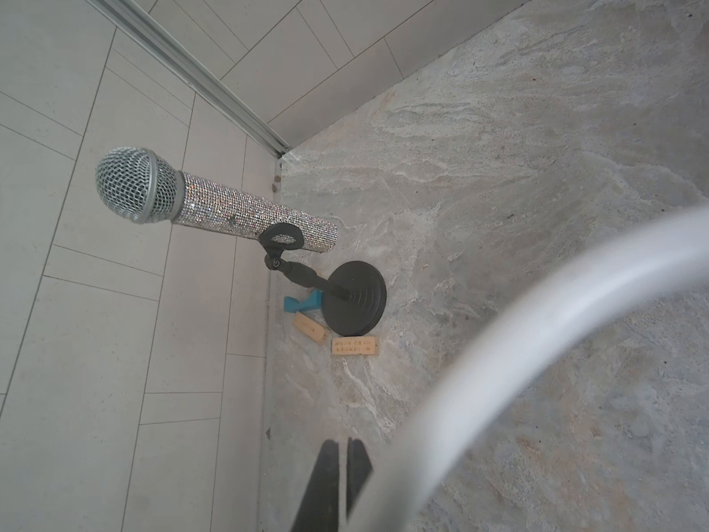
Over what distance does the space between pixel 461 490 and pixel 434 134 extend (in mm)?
458

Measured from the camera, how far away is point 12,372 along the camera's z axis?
0.943ft

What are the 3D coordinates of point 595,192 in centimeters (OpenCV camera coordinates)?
(27.1, -7.7, 34.9)

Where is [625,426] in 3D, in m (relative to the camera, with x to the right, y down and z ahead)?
(0.249, 0.139, 0.278)

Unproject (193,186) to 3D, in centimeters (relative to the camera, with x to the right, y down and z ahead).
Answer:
(-12.7, -5.8, 23.2)

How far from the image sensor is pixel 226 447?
0.45 m

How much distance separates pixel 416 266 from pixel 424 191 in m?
0.11

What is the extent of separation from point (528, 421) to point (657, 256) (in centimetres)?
32.1

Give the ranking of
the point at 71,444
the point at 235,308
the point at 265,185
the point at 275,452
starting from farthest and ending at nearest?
the point at 265,185, the point at 235,308, the point at 275,452, the point at 71,444

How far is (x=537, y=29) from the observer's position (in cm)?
44.7

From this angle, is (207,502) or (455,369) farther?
(207,502)

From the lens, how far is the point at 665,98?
0.34 metres

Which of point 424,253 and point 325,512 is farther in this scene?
point 424,253

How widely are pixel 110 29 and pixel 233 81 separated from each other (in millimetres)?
191

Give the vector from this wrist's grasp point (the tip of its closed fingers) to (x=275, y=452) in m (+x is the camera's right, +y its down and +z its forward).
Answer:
(-0.126, 0.232, 0.378)

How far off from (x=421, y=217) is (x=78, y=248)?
1.491 ft

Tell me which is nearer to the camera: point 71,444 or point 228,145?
point 71,444

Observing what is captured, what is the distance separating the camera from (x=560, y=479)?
0.29 metres

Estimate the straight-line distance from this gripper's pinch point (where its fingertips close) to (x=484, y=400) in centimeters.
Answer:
5.4

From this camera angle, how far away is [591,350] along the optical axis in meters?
0.31

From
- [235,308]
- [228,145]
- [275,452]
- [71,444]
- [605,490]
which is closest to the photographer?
[605,490]

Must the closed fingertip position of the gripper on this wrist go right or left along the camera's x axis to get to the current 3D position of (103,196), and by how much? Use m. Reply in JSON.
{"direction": "left", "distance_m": 0.169}

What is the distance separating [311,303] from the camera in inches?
19.47

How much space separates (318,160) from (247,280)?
0.892 feet

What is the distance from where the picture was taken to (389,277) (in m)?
0.45

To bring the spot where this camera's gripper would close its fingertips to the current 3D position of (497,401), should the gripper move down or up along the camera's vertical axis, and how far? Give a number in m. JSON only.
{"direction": "up", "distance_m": 0.029}

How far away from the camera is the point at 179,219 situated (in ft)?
0.76
